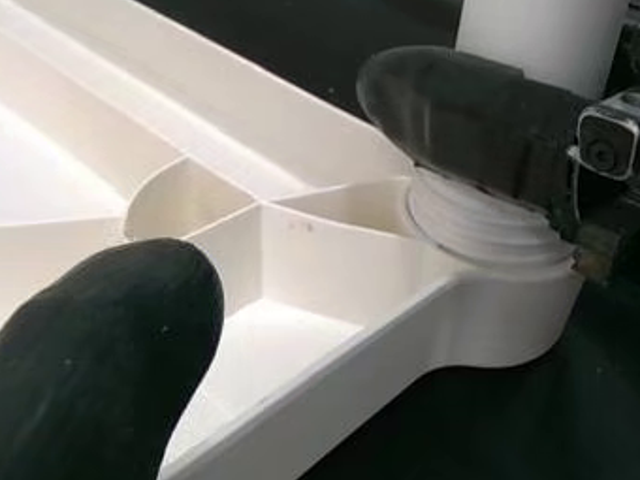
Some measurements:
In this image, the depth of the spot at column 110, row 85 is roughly 32.4 centimetres.
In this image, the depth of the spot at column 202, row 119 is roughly 30.0 centimetres.
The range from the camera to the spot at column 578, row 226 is 16.1 centimetres.
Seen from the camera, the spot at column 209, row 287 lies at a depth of 9.7 centimetres.
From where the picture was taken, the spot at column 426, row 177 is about 20.8 centimetres away.
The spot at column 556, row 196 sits 16.5 centimetres from the camera.
